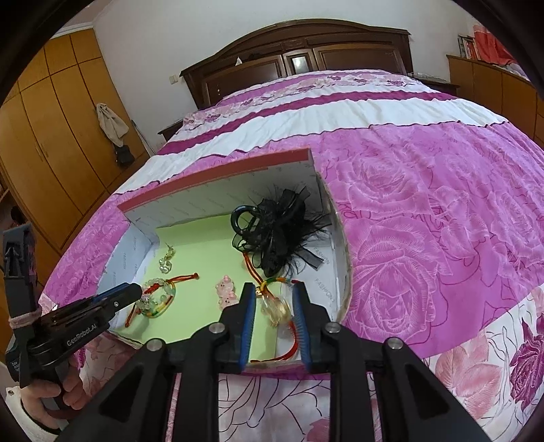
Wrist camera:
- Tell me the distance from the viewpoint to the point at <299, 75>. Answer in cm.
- The depth is 110.2 cm.
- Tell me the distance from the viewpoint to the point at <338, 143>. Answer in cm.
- The depth is 32.6 cm.
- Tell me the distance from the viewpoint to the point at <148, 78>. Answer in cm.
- The depth is 138.3 cm.
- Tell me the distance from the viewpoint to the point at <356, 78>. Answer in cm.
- The depth is 88.4 cm.
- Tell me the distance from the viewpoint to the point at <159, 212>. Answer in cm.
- The depth is 24.4 cm.
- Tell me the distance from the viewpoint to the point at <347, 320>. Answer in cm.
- The depth is 13.8 cm.
